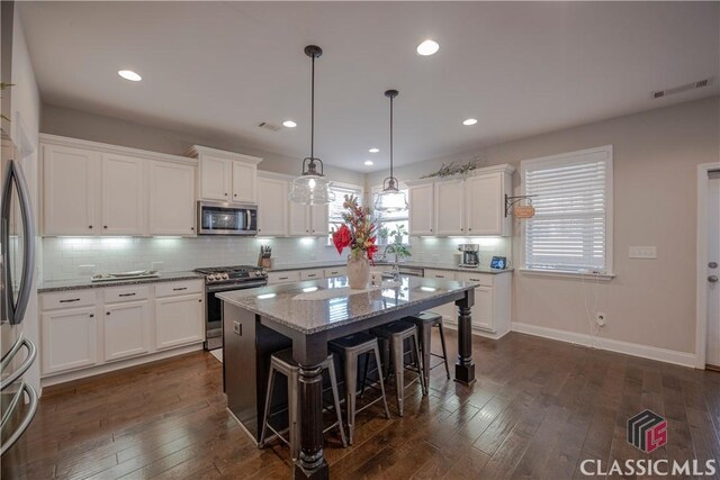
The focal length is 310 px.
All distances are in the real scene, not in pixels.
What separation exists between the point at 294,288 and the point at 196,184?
2235 millimetres

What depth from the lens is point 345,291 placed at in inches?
105

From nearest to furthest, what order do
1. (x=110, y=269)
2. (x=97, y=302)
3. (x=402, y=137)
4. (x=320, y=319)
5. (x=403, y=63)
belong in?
(x=320, y=319) < (x=403, y=63) < (x=97, y=302) < (x=110, y=269) < (x=402, y=137)

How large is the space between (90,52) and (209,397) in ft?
9.65

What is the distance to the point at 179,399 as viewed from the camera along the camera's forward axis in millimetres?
2684

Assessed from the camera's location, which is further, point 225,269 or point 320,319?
point 225,269

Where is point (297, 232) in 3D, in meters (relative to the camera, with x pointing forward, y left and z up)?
(5.18, 1.04, 0.13)

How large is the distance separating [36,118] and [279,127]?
229 centimetres

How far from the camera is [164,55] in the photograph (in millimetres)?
2443

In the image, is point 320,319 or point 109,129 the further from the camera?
point 109,129

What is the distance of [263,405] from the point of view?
2.12 metres

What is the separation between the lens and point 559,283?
4.16 metres

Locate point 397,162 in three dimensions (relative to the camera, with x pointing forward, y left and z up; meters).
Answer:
(5.79, -0.70, 1.45)

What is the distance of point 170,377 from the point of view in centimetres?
311

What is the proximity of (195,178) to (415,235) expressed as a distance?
3.53m

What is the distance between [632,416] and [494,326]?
1.84 meters

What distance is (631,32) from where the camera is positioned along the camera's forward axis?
2184 mm

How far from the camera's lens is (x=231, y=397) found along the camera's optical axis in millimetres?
2434

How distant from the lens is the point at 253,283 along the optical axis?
4.18m

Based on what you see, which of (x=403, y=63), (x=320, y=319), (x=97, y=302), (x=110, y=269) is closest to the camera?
(x=320, y=319)

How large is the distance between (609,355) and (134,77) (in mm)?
5687

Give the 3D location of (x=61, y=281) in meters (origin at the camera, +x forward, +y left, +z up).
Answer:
(3.20, 3.07, -0.43)

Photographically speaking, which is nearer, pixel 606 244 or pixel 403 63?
pixel 403 63
